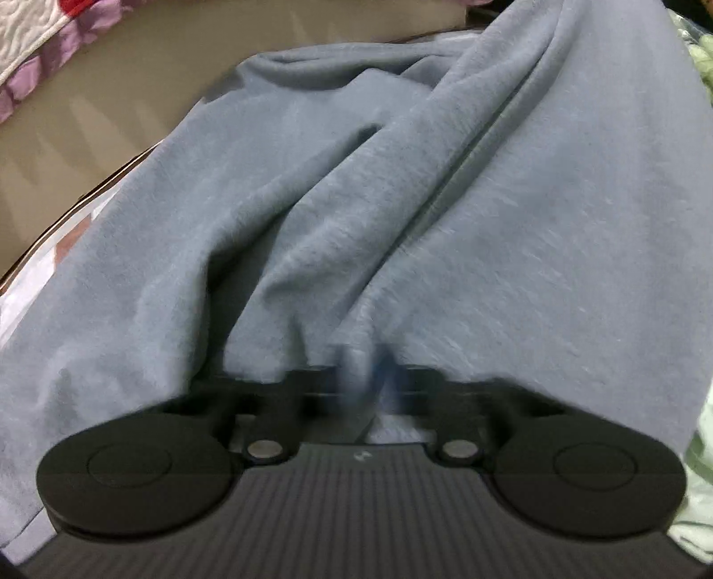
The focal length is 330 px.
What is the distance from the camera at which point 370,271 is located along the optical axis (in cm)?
16.7

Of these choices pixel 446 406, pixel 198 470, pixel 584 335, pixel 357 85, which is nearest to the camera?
pixel 198 470

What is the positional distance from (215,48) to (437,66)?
0.293 m

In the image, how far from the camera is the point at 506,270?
0.527ft

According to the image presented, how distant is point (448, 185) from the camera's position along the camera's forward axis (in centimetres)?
17.4

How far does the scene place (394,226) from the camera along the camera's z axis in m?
0.167

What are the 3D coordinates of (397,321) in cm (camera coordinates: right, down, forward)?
(1.7, 2.1, 15.4)

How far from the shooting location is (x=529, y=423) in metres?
0.064

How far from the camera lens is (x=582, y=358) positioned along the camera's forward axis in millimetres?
138

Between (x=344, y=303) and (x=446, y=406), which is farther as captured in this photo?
(x=344, y=303)

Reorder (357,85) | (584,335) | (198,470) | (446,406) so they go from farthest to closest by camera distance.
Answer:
(357,85) > (584,335) > (446,406) > (198,470)

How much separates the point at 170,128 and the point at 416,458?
48.1 centimetres

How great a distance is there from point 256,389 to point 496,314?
11.8cm

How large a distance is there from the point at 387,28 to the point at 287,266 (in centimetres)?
53.3

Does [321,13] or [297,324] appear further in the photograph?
[321,13]

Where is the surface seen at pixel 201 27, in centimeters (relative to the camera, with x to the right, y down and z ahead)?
(-20.8, -32.4, 30.5)

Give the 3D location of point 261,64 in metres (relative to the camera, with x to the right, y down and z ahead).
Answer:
(-0.132, -0.281, 0.364)

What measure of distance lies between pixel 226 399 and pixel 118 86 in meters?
0.438

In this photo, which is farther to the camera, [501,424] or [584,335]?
[584,335]

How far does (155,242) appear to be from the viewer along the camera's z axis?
22.9 centimetres

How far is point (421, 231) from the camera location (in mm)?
172

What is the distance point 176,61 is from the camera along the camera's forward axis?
31.7 centimetres

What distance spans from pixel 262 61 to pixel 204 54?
83mm
